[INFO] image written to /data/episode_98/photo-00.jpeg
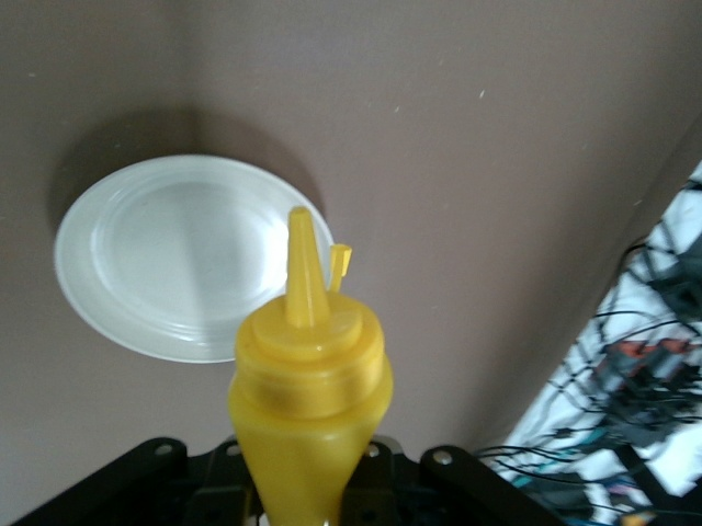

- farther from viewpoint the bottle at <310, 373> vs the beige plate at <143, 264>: the beige plate
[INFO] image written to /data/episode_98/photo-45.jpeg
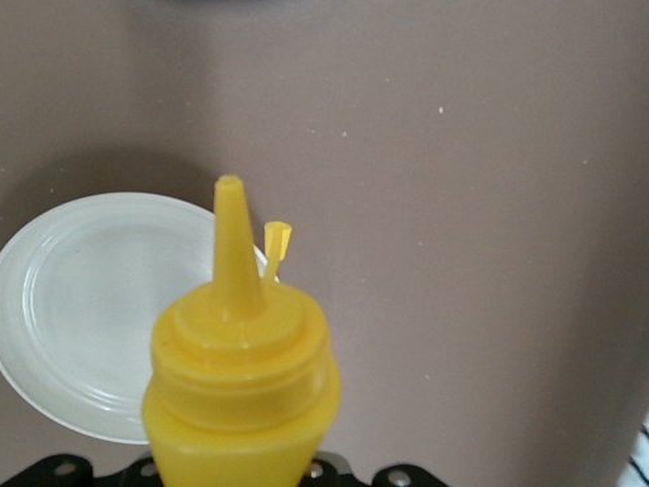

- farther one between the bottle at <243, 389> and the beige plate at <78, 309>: the beige plate
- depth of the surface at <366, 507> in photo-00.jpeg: 0.088 metres
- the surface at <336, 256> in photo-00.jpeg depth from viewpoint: 0.346 metres
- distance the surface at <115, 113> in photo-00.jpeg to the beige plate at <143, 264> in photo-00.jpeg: 0.116 metres
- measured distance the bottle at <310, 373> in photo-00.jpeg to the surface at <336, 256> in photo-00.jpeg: 0.252 metres
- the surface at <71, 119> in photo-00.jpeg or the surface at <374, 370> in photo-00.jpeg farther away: the surface at <71, 119> in photo-00.jpeg
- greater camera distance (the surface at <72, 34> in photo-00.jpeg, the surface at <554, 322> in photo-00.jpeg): the surface at <554, 322> in photo-00.jpeg
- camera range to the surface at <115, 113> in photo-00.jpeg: 0.267 metres
